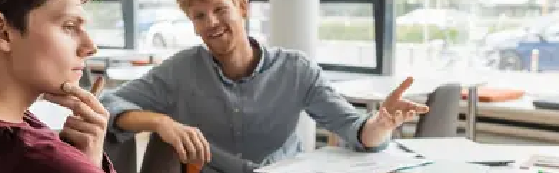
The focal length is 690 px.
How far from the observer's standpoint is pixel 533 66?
446 centimetres

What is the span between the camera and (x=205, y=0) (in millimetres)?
2028

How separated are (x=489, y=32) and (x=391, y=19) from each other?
778mm

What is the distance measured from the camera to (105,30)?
7253 mm

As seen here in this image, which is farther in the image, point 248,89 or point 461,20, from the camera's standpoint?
point 461,20

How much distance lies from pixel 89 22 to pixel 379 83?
337cm

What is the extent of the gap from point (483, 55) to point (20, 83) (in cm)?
417

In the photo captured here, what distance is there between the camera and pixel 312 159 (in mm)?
1747

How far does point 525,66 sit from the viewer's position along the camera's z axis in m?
4.50

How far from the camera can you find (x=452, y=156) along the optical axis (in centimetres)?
179

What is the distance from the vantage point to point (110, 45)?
7.27 meters

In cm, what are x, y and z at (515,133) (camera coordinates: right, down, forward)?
(144, 29, 417)

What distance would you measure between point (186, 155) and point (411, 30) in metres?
3.65

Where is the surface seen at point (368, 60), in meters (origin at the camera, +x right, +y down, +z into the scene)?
(0.68, -0.20, 5.29)

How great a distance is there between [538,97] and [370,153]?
2788 millimetres

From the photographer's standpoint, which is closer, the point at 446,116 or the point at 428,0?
the point at 446,116

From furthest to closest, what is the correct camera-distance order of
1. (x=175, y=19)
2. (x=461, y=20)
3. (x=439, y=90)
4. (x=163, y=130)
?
(x=175, y=19) → (x=461, y=20) → (x=439, y=90) → (x=163, y=130)

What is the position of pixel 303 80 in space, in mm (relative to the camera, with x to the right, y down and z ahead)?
(74, -17, 2087)

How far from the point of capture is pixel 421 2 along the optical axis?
493 centimetres

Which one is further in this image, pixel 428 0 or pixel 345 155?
pixel 428 0

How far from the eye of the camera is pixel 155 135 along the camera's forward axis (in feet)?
6.57

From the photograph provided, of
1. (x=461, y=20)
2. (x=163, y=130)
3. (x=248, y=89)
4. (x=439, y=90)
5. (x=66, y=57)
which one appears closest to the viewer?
(x=66, y=57)

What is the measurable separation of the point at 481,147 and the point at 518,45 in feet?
9.15
